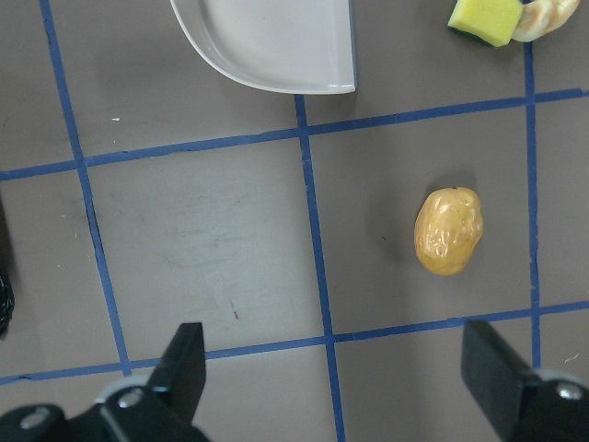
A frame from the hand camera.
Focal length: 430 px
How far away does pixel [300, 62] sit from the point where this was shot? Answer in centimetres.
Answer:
It's about 43.9 cm away.
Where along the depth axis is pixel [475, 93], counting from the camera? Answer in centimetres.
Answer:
Approximately 45.0 cm.
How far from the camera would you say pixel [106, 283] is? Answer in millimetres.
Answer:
482 mm or so.
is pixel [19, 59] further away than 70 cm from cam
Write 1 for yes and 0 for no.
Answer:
0
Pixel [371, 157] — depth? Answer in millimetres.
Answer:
460 mm.
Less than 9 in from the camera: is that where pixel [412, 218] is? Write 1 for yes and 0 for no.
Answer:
0
